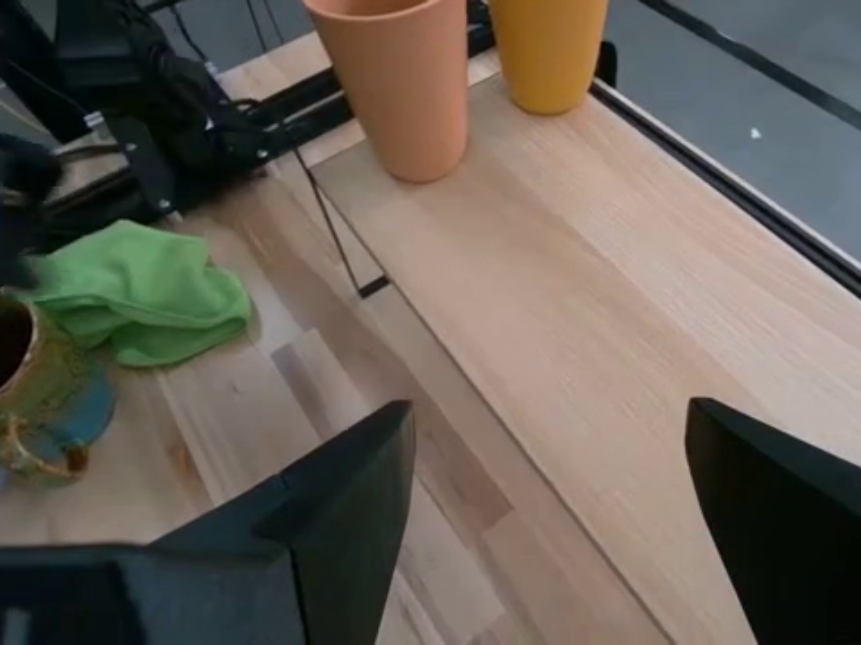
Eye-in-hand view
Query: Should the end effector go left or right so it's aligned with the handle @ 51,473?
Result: left
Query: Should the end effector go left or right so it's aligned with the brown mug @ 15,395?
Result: left
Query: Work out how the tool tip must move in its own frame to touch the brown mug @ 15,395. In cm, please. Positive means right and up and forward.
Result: -33.1, -12.2, 24.1
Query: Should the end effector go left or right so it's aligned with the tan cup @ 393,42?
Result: left
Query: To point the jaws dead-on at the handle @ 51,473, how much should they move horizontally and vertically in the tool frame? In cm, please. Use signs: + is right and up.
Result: -31.6, -17.6
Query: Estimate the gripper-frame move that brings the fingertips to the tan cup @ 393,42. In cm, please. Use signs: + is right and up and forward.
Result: -6.6, 8.5, 22.6
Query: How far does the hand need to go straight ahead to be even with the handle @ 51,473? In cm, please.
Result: 23.2
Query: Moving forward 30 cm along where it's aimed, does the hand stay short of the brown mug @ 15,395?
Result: No
